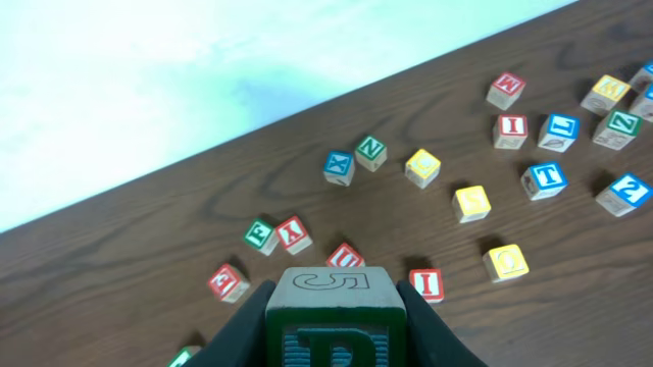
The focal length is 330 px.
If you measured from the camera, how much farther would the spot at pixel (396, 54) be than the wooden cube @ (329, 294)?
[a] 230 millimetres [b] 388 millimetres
[b]
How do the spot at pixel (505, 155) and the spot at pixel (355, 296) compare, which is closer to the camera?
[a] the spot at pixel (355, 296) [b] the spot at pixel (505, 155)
[a]
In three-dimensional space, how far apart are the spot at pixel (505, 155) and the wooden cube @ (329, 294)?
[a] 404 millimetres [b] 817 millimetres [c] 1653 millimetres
[a]
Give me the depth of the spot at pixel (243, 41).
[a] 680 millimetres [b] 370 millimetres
[b]
